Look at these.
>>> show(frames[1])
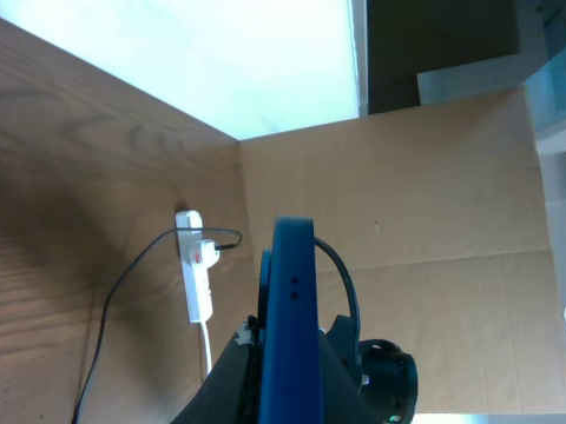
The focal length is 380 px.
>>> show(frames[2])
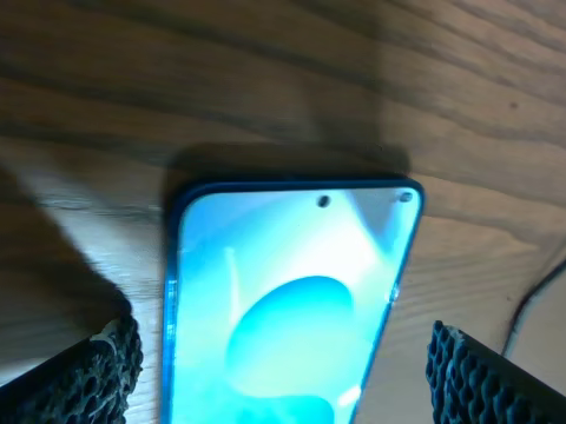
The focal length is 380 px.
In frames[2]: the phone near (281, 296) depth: 103 millimeters
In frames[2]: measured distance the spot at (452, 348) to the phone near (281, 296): 43 millimeters
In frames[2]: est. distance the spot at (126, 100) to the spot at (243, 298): 53 millimeters
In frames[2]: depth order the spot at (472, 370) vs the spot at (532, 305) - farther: the spot at (532, 305)
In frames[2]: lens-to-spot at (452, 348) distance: 86 millimeters
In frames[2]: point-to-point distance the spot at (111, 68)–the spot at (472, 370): 91 millimeters
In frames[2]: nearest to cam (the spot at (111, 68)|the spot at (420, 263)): the spot at (111, 68)
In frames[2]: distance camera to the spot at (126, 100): 72 millimeters
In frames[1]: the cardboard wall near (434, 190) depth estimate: 977 millimeters
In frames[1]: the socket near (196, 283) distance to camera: 697 millimeters
